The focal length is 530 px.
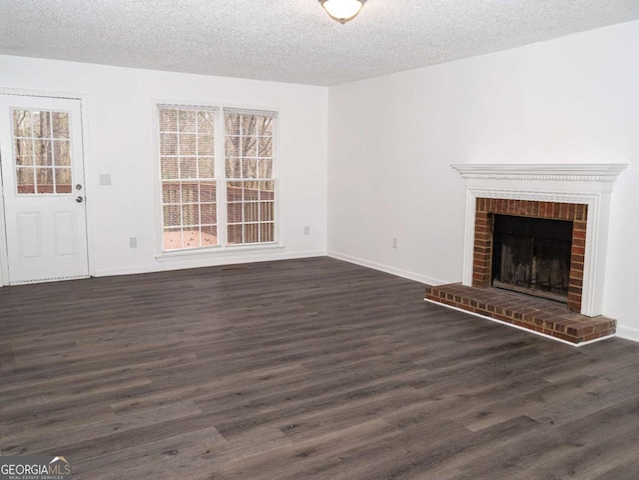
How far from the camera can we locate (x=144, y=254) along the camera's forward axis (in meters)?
6.64

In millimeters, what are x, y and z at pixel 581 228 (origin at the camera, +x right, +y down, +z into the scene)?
(2187, -96, 4395)

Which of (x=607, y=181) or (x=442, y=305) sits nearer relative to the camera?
(x=607, y=181)

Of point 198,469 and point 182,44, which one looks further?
point 182,44

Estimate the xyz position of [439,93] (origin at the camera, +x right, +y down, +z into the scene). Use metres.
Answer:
(1.33, -1.62, 5.84)

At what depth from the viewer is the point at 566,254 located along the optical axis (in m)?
4.74

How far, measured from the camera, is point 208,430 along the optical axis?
270cm

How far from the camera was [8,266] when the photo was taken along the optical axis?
19.4 ft

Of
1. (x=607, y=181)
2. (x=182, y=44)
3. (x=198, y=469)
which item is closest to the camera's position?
(x=198, y=469)

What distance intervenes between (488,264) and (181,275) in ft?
11.9

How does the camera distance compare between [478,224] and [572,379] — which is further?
[478,224]

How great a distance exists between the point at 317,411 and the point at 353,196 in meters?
4.74

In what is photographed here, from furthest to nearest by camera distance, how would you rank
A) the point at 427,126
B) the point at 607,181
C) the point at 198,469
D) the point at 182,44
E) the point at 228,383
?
the point at 427,126 → the point at 182,44 → the point at 607,181 → the point at 228,383 → the point at 198,469

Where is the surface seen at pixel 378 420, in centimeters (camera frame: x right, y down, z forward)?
(32, 96, 282)

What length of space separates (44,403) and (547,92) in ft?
15.1

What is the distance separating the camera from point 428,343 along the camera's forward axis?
160 inches

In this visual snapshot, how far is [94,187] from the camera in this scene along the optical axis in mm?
6258

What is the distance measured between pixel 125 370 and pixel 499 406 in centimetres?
236

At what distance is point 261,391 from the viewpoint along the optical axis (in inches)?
125

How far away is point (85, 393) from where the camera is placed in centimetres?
312

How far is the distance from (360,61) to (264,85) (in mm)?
1912

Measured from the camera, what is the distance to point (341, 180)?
7.60 m

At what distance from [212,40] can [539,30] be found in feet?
9.38
